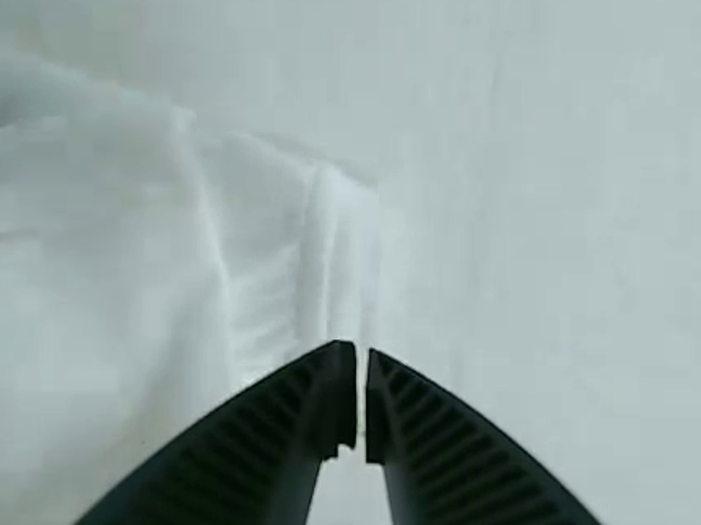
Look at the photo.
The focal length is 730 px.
point <113, 96> depth (from camera) (mm) ... 209
point <596, 296> depth (from camera) (mm) ... 218
point <121, 168> depth (from camera) (mm) ... 210
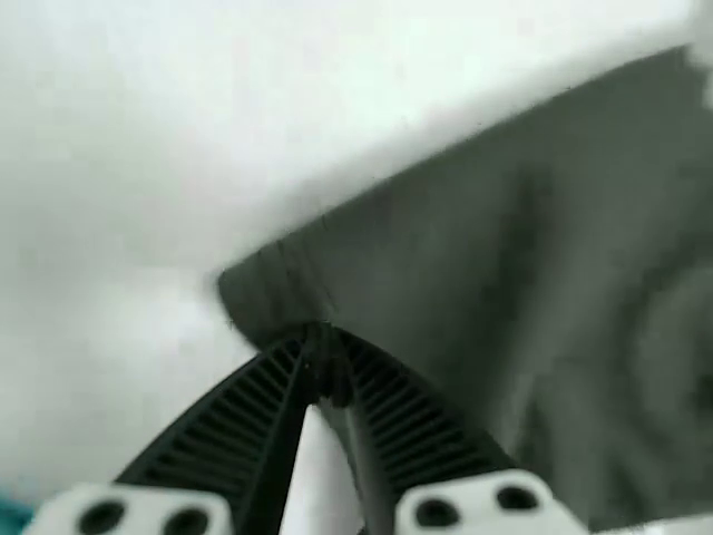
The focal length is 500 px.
point <74, 338> depth (from camera) (mm) ... 158
point <347, 341> depth (from camera) (mm) ... 121
point <382, 185> depth (from camera) (mm) ... 141
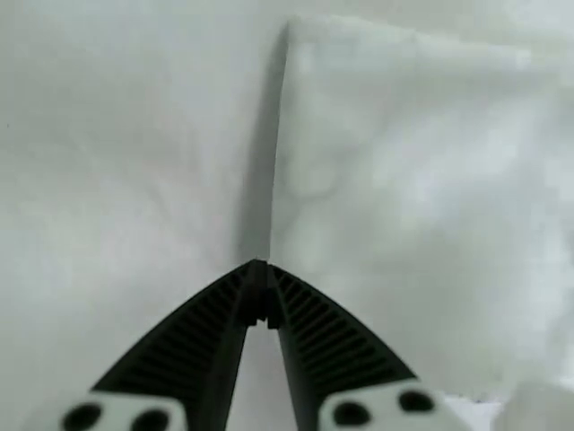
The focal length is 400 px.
point <489, 47> depth (from camera) (mm) ... 188
point <404, 84> depth (from camera) (mm) ... 187
point <104, 304> depth (from camera) (mm) ... 195
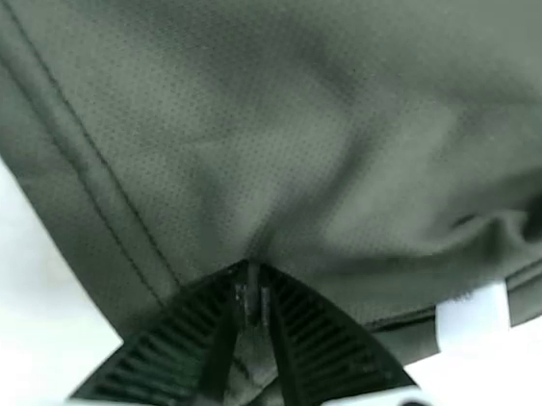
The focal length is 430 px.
point <501, 244> depth (from camera) (mm) ... 121
point <404, 232> depth (from camera) (mm) ... 118
point <421, 84> depth (from camera) (mm) ... 101
